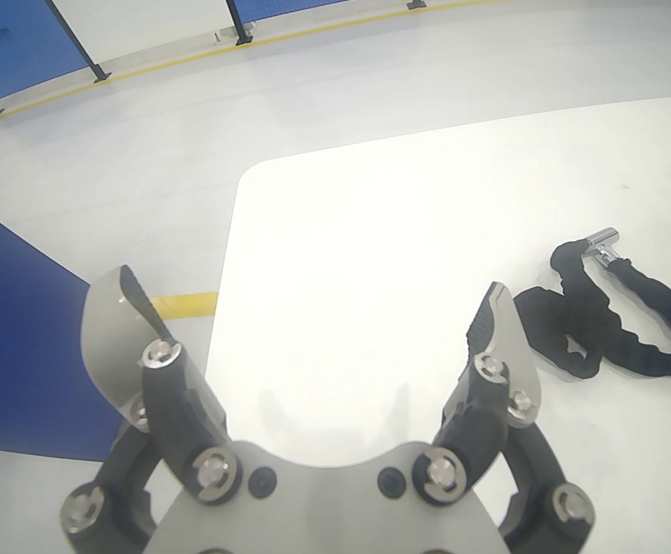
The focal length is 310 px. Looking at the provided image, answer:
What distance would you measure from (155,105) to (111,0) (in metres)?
1.053

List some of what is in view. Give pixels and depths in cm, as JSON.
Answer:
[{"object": "lock", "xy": [594, 322], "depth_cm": 25.7}]

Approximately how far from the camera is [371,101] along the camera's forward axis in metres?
1.670

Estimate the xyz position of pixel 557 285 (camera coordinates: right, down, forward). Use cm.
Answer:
(23.3, 0.9, 31.5)

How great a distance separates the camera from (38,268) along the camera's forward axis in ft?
2.093

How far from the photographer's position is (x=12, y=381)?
1.782 feet

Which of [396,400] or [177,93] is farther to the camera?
[177,93]

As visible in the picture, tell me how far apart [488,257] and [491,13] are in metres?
2.741

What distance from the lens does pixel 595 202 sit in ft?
1.184

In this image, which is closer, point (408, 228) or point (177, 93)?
point (408, 228)

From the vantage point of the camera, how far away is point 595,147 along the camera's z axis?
0.408 m

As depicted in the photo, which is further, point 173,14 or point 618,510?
point 173,14

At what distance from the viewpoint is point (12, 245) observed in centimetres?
58.6

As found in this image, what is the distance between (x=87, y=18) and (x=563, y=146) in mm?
3518

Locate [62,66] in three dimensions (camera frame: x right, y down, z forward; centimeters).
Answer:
(-247.1, -190.1, 248.1)

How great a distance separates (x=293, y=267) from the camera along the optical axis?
15.12 inches

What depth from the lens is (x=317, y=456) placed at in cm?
26.4

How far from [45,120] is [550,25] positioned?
3927 millimetres
